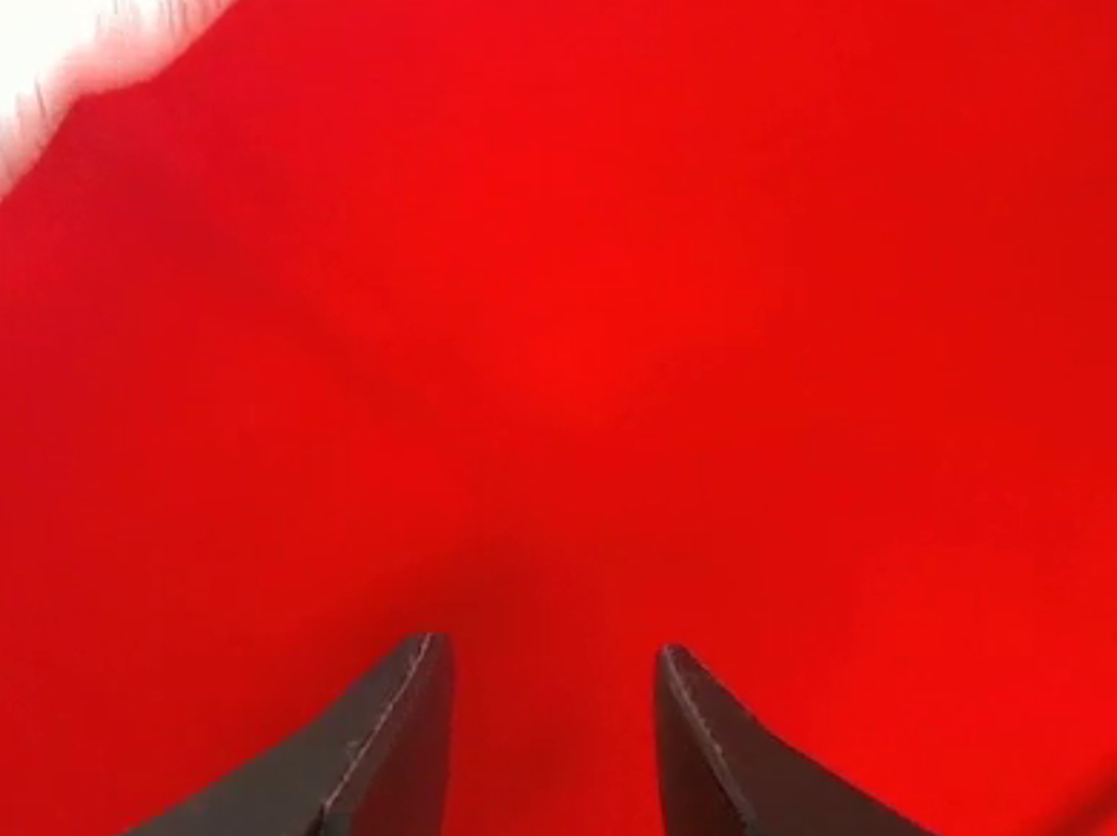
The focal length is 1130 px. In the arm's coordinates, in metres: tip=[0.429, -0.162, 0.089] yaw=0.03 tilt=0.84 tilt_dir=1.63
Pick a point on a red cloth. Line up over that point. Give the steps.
Red cloth: at (903, 273)
Going straight down, the gripper lands at: (557, 619)
Error right in the image ≈ 0.063 m
Error up in the image ≈ 0.063 m
Image right, in the arm's axes = (cos(yaw), sin(yaw)) = (cos(0.03), sin(0.03)) = (1.000, 0.030)
Image up, in the arm's axes = (-sin(yaw), cos(yaw)) = (-0.030, 1.000)
Move = error right · image right + error up · image up = 0.063 · (1.000, 0.030) + 0.063 · (-0.030, 1.000) = (0.061, 0.065) m
Goal = tip + move = (0.429, -0.162) + (0.061, 0.065) = (0.490, -0.097) m
Length of the move = √(0.061² + 0.065²) = 0.089 m
Lined up before the move (within 0.02 m)? 0.089 ≥ 0.02, so no
